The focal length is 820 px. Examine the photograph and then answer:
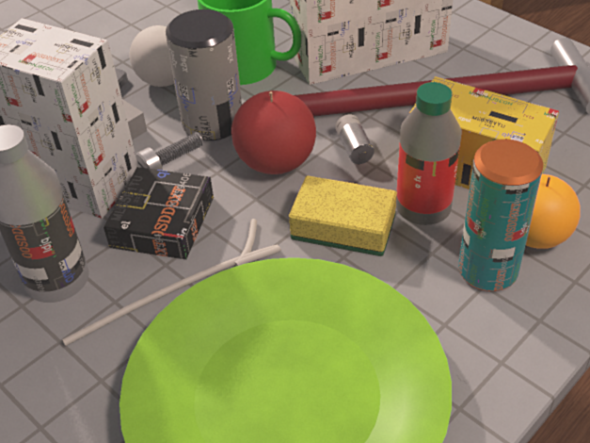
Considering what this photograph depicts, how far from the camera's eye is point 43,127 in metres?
0.734

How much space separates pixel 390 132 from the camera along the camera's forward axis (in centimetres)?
86.7

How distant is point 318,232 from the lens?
74.5 centimetres

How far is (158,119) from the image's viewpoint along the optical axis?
89.8 cm

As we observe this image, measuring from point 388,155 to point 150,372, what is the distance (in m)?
0.339

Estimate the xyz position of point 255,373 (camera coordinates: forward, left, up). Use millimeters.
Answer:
(659, 31, -121)

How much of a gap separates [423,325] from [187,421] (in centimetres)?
20.0

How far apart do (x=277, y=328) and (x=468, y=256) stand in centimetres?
17.3

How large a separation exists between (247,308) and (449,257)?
189 millimetres

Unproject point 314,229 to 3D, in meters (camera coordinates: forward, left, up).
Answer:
(0.744, -0.018, -0.007)

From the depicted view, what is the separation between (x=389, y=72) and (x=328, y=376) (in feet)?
1.378

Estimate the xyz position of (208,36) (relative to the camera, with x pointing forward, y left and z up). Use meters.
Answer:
(0.788, 0.083, 0.177)

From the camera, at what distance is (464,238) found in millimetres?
693

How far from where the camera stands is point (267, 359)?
66.8cm

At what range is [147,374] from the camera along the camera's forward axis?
2.123ft

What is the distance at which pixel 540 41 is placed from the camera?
3.196 feet

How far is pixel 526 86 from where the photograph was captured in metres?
0.888
